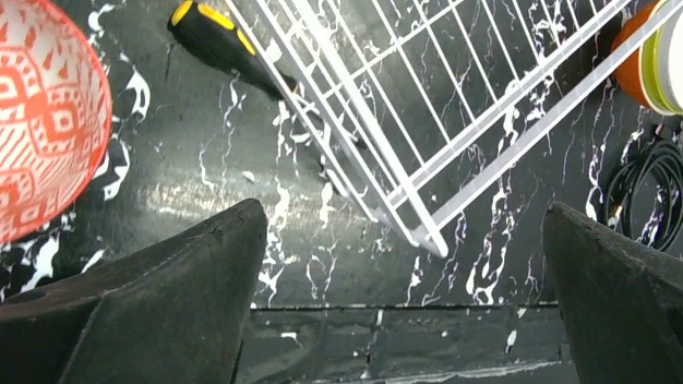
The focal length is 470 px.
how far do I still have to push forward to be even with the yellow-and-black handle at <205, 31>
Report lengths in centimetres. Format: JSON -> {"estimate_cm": 14.7}
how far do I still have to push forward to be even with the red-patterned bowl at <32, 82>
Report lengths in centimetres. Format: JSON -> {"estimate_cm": 8.9}
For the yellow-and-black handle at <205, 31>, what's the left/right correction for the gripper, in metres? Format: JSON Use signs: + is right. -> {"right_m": -0.117}
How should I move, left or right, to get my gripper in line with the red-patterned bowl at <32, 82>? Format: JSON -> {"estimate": "left"}
